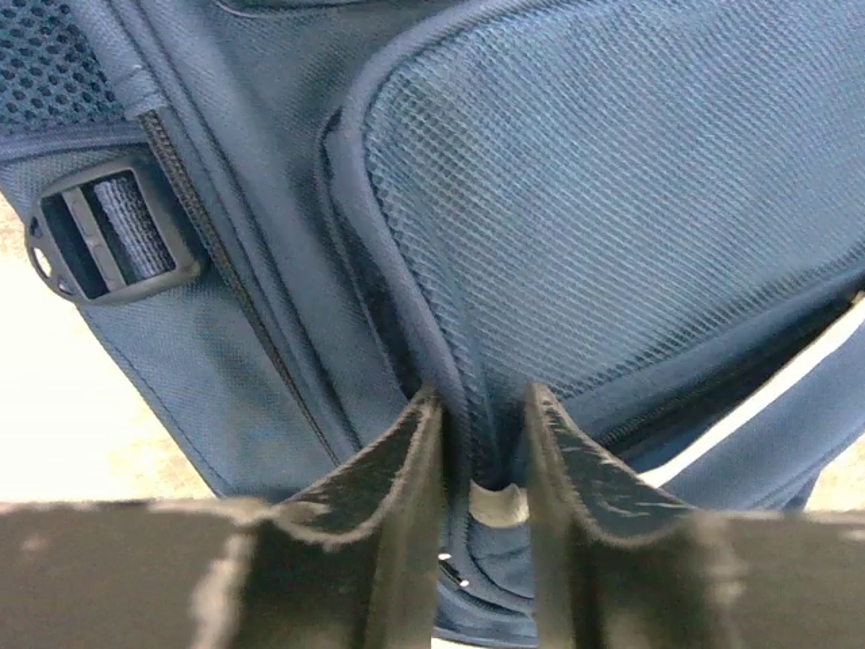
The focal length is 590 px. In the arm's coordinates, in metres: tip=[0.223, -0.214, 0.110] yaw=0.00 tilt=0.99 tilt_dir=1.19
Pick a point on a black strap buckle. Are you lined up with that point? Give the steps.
Black strap buckle: pixel (112, 242)
Spot straight below the gripper: (486, 399)
Offset right in the image: about -0.083 m
Offset up in the image: about 0.040 m
Image right, in the arm's axes = (cos(yaw), sin(yaw)) = (cos(0.00), sin(0.00)) = (1.000, 0.000)
Image up, in the arm's axes = (-sin(yaw), cos(yaw)) = (0.000, 1.000)
Move = offset right * image right + offset up * image up = -0.083 * (1.000, 0.000) + 0.040 * (0.000, 1.000) = (-0.083, 0.040) m
New position = tip + move = (0.223, -0.214) + (-0.083, 0.040) = (0.140, -0.174) m
Length of the move = sqrt((-0.083)^2 + 0.040^2) = 0.092 m
Lined up (within 0.02 m)? 0.092 >= 0.02, so no
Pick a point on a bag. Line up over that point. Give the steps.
Bag: pixel (614, 199)
Spot straight below the gripper: (486, 399)
Offset right in the image: about 0.021 m
Offset up in the image: about 0.048 m
Image right, in the arm's axes = (cos(yaw), sin(yaw)) = (cos(0.00), sin(0.00)) = (1.000, 0.000)
Image up, in the arm's axes = (-sin(yaw), cos(yaw)) = (0.000, 1.000)
Move = offset right * image right + offset up * image up = 0.021 * (1.000, 0.000) + 0.048 * (0.000, 1.000) = (0.021, 0.048) m
New position = tip + move = (0.223, -0.214) + (0.021, 0.048) = (0.244, -0.166) m
Length of the move = sqrt(0.021^2 + 0.048^2) = 0.052 m
Lined up already (within 0.02 m)? 0.052 >= 0.02, so no
